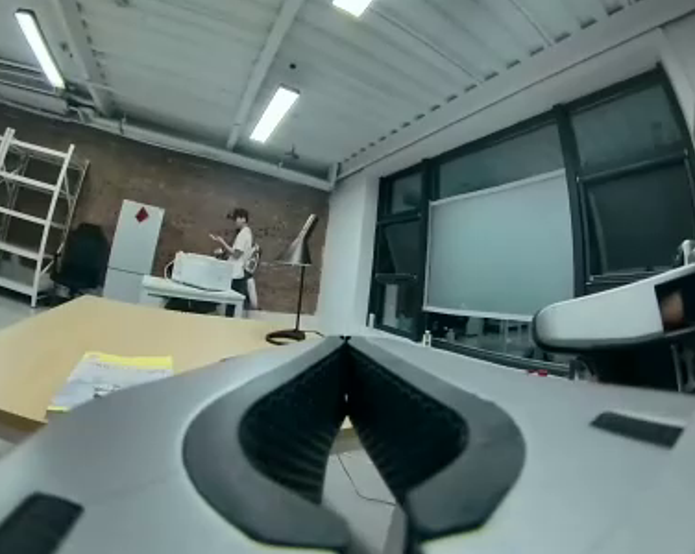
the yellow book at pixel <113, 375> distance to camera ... 43 cm
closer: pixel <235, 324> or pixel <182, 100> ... pixel <235, 324>
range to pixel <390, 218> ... 373 cm
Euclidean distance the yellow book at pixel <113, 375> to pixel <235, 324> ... 78 cm
